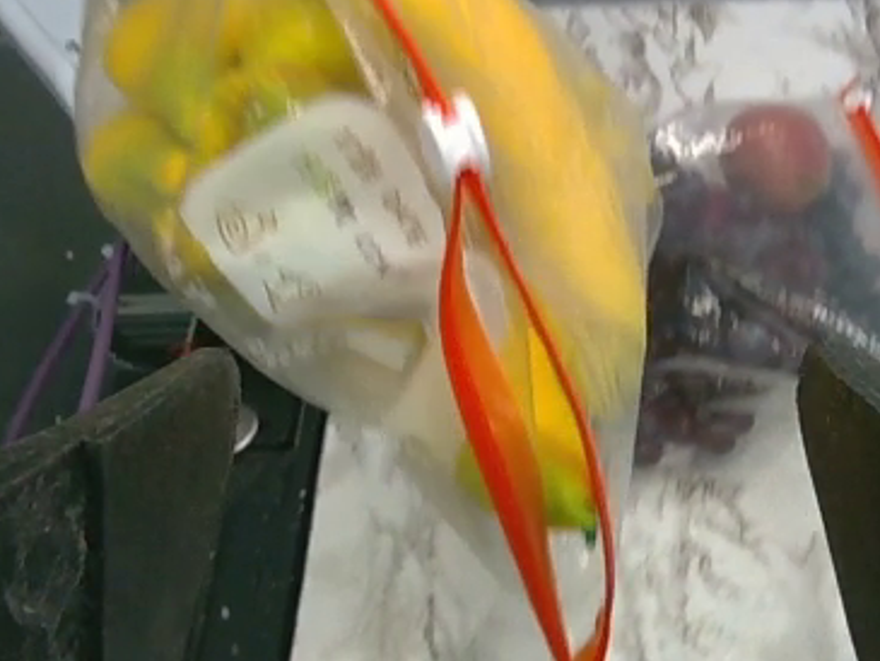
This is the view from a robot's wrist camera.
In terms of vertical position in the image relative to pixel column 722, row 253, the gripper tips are further down.
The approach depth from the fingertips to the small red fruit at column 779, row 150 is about 10.5 in.
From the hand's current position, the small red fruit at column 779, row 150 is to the right.
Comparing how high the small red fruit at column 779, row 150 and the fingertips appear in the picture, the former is higher.
